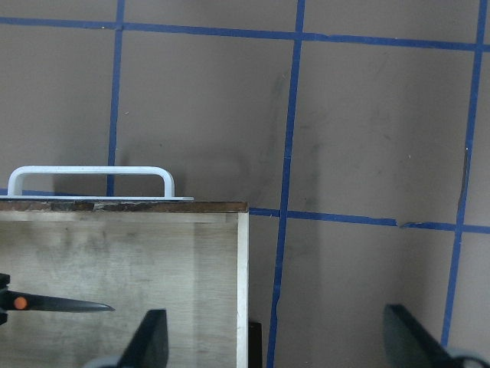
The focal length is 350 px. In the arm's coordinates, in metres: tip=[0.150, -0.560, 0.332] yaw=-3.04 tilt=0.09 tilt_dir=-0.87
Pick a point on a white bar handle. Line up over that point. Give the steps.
White bar handle: at (16, 182)
Going straight down, the gripper lands at: (269, 222)
Offset right in the picture: about -0.260 m
Offset up in the picture: about 0.063 m
Picture right, in the arm's axes = (cos(yaw), sin(yaw)) = (cos(-3.04), sin(-3.04)) = (-0.995, -0.101)
Picture up, in the arm's axes = (-sin(yaw), cos(yaw)) = (0.101, -0.995)
Move = offset right * picture right + offset up * picture up = -0.260 * (-0.995, -0.101) + 0.063 * (0.101, -0.995) = (0.265, -0.036) m
Goal = tip + move = (0.150, -0.560) + (0.265, -0.036) = (0.415, -0.596) m
Length of the move = sqrt(0.265^2 + (-0.036)^2) = 0.267 m
Lined up already (within 0.02 m)? 0.267 >= 0.02, so no
